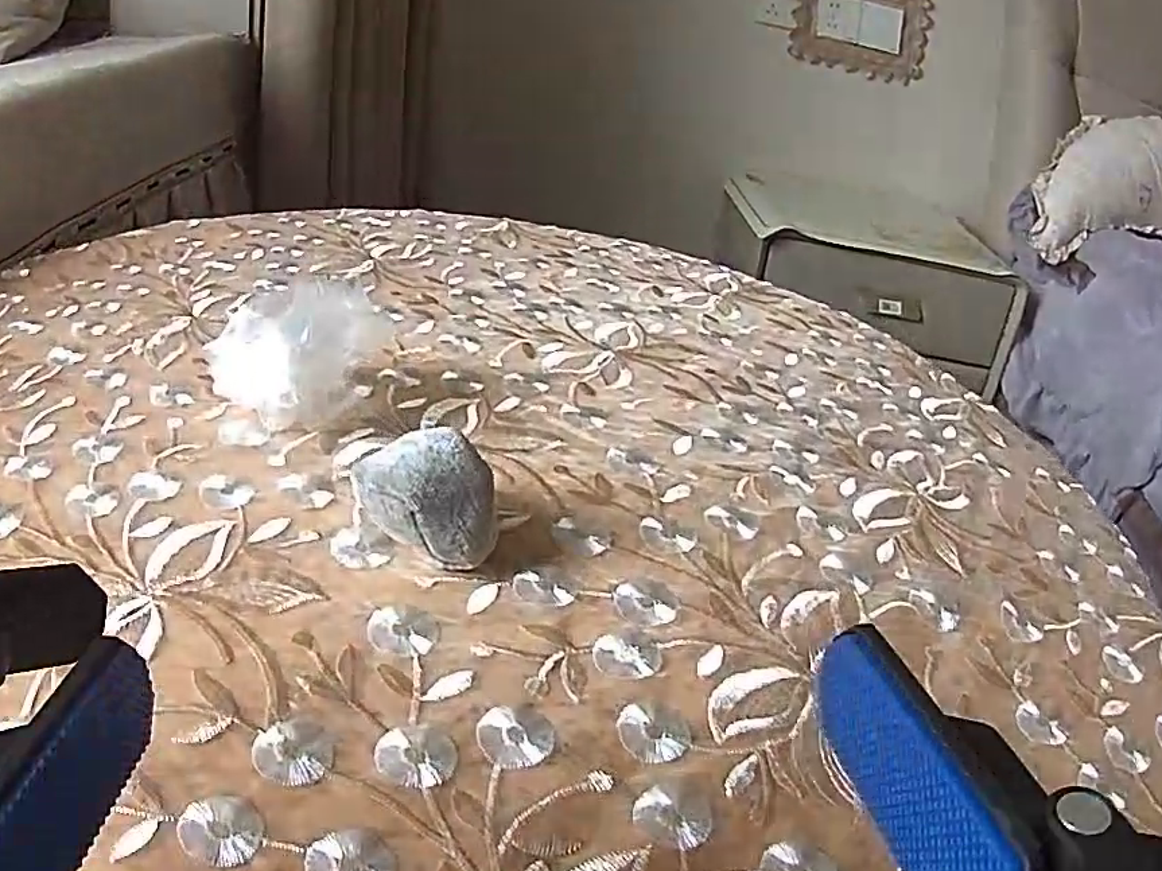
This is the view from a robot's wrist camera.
Prompt: The plastic wad gets reached by a sideways scan starting at the image centre if the scan goes which way, left or right?
(A) right
(B) left
Response: (B)

Prompt: The plastic wad should sit in the middle of the final image. Trimming is not allowed, only adding canvas: which side, right or left?
(A) left
(B) right
Response: (A)

Prompt: Using the usual image convention with the origin at the top-left corner, which has a smaller row index: the plastic wad or the grey ball?
(A) the grey ball
(B) the plastic wad
Response: (B)

Prompt: Taking the top-left corner as the origin, which would have the maximum y pixel coordinate, the grey ball or the plastic wad?
(A) the plastic wad
(B) the grey ball
Response: (B)

